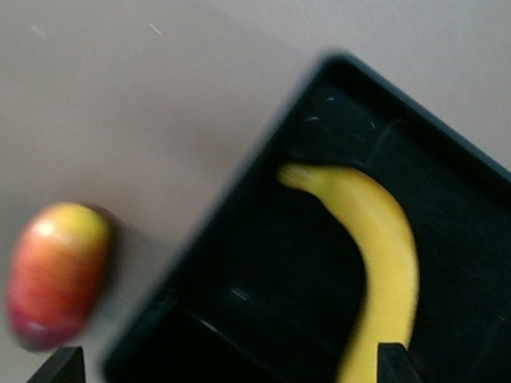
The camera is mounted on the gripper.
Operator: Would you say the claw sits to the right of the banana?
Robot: No
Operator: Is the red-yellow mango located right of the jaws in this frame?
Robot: No
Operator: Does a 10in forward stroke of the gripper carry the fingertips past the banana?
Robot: Yes
